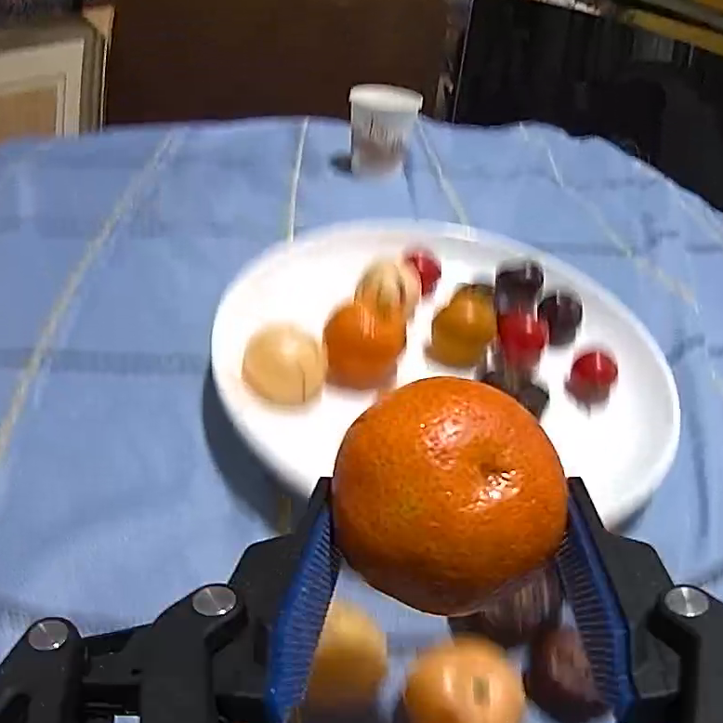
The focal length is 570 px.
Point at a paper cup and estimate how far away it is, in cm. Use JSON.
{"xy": [381, 111], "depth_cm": 51.2}
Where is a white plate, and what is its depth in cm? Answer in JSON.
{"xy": [619, 446], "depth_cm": 29.8}
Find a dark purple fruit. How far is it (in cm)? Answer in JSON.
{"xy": [561, 312], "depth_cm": 35.8}
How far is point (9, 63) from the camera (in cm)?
91.2
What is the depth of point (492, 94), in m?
1.32
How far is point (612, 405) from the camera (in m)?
0.33
